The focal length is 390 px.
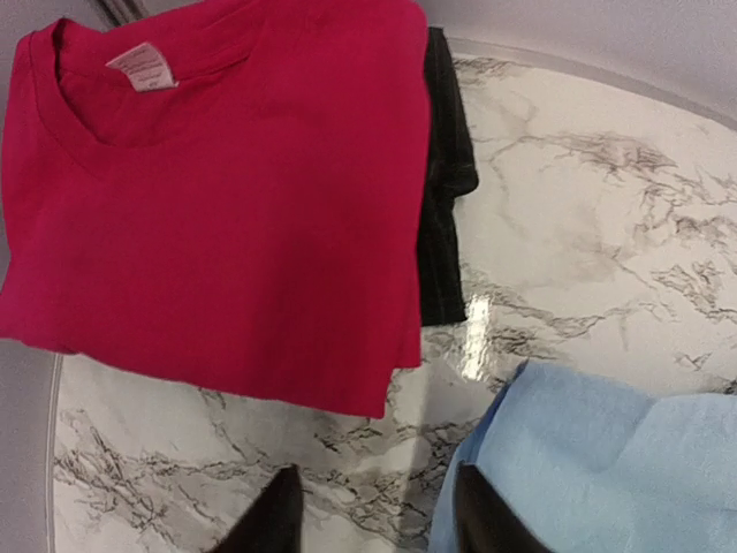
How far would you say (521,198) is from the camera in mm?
226

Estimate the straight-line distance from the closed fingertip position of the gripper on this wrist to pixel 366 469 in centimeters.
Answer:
11.2

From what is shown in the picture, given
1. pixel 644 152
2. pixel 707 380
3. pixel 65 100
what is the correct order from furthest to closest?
pixel 644 152, pixel 707 380, pixel 65 100

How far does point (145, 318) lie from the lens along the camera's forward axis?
0.148 meters

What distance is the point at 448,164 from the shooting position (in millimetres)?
205

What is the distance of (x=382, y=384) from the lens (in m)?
0.147

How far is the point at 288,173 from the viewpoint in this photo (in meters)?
0.153

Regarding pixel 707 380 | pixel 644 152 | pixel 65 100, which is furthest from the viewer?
pixel 644 152

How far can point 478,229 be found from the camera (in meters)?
0.222

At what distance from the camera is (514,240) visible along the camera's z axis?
220 mm

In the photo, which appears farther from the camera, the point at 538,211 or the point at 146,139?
the point at 538,211

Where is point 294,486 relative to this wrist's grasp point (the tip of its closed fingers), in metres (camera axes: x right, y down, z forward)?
(-0.021, -0.004, -0.008)

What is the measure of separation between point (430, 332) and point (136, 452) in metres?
0.201

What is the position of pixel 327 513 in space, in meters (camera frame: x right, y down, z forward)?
(-0.027, 0.127, 0.189)

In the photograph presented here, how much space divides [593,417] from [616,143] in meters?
0.192

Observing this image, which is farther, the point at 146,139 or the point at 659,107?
the point at 659,107

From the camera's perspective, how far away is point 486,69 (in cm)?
25.2

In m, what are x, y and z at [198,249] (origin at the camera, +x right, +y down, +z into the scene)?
(-0.074, -0.015, 0.151)

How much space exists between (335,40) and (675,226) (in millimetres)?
249

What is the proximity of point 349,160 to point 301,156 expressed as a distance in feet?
0.068

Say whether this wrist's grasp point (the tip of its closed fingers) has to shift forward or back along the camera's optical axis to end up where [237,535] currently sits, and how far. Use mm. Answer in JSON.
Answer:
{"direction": "back", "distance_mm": 32}

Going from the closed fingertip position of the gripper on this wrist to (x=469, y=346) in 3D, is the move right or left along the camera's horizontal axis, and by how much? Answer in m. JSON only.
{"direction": "right", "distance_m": 0.050}

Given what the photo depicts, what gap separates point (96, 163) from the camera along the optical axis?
167mm

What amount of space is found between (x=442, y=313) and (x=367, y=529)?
12.7cm

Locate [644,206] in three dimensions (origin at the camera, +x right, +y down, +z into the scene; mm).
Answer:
(185, -53, 221)

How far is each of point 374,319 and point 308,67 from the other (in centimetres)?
11.8
